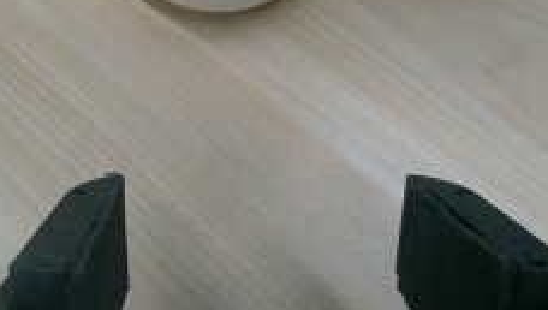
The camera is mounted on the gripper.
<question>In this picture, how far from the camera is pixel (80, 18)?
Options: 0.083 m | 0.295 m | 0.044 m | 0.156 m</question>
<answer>0.156 m</answer>
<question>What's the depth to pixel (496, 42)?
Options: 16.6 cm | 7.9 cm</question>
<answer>16.6 cm</answer>
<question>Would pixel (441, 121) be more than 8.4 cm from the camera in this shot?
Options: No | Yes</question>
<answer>Yes</answer>
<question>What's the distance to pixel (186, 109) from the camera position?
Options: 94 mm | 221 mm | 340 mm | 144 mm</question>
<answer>144 mm</answer>
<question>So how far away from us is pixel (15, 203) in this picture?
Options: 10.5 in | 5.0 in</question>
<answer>5.0 in</answer>
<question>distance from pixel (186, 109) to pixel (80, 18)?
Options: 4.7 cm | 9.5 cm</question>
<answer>4.7 cm</answer>
